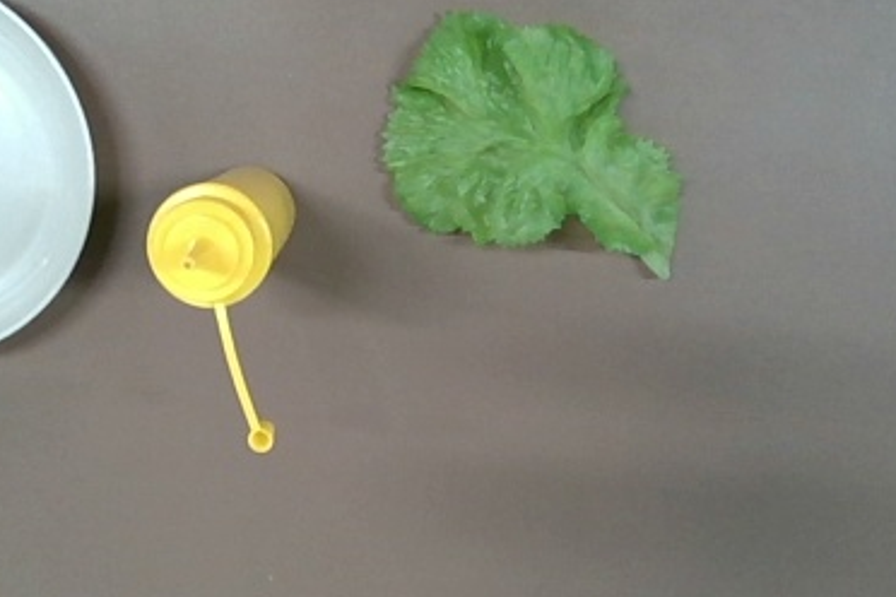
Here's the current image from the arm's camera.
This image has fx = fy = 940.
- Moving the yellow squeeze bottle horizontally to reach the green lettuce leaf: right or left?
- Right.
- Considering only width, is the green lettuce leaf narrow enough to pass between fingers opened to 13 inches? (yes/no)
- Yes.
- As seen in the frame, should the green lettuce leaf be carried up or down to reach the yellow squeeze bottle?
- Down.
